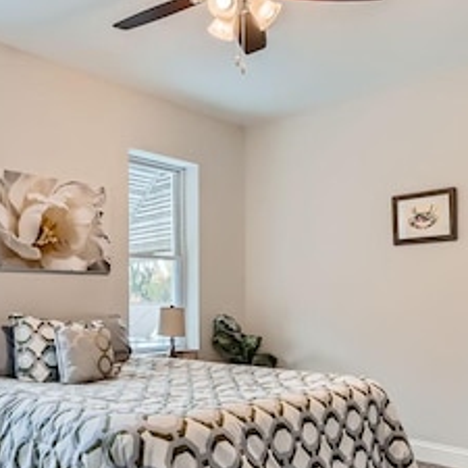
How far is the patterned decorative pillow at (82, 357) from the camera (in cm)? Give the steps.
Endpoints: (55, 353), (114, 353)
Physical size: about 28.3 cm
Apparent size = 114 - 55 = 59 px
Focal length: about 570 px
Depth = focal length * physical size / apparent size = 570 * 28.3 / 59 = 273.4 cm
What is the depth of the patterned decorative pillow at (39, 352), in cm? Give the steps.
Endpoints: (35, 317), (35, 382)
Physical size: about 32.4 cm
Apparent size = 382 - 317 = 65 px
Depth = focal length * physical size / apparent size = 570 * 32.4 / 65 = 284.1 cm
